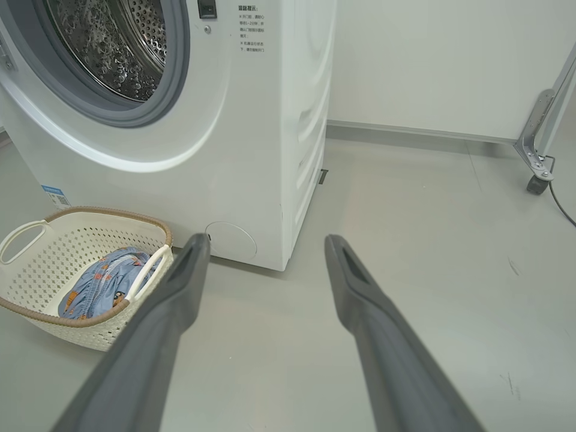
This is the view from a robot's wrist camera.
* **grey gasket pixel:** column 174, row 89
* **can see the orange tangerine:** NO.
